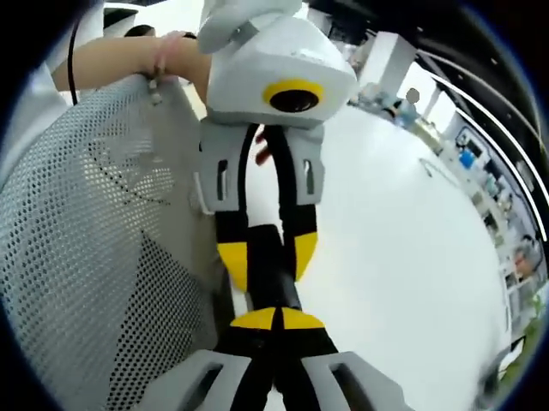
Of the surface at (351, 233) and the surface at (290, 312), the more remote from the camera is the surface at (351, 233).
Judging by eye, the surface at (371, 135) is 18 inches from the camera.
Between the surface at (371, 226) and the surface at (364, 162), the one lying at greater depth is the surface at (364, 162).
Judging by eye, the surface at (376, 168) is 13 inches from the camera.
Judging by eye, the surface at (381, 186) is 11 inches from the camera.
A straight line from the surface at (381, 186) to the surface at (351, 233) would be 6 inches long.
The surface at (371, 226) lies at a distance from the surface at (376, 168) of about 7 inches.
